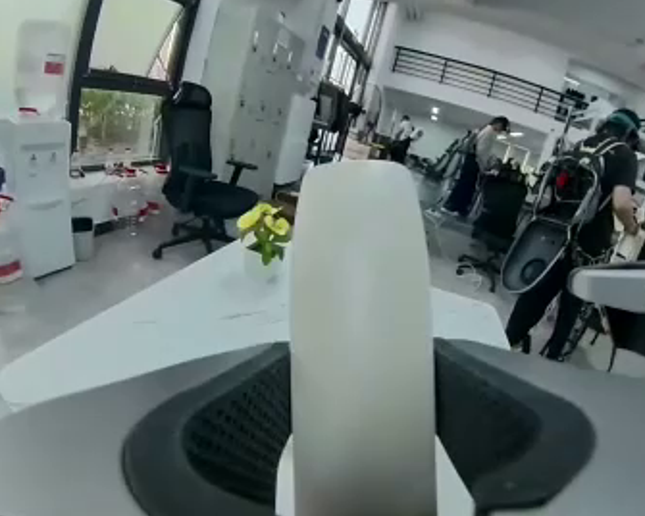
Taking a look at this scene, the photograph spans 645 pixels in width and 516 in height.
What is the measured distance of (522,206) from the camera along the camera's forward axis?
8.772 ft

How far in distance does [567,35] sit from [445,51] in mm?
2351

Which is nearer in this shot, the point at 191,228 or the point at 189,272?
the point at 189,272

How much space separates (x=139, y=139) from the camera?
224.8 cm

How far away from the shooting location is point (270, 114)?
100.67 inches

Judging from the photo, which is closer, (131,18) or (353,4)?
(131,18)

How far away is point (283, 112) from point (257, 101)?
0.499 m

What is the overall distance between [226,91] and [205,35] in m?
0.580

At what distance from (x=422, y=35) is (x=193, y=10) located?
3.859 m

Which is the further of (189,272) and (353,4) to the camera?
(353,4)

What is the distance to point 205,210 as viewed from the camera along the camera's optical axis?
1755 millimetres

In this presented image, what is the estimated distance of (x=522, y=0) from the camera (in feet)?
5.781

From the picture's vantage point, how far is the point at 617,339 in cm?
19.5

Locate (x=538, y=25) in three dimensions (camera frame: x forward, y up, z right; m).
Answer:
(1.900, 2.355, 2.207)

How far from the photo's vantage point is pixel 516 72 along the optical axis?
11.563ft

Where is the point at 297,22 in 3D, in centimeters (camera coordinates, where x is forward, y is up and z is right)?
(286.9, 286.6, -39.2)

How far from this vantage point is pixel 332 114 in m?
4.247
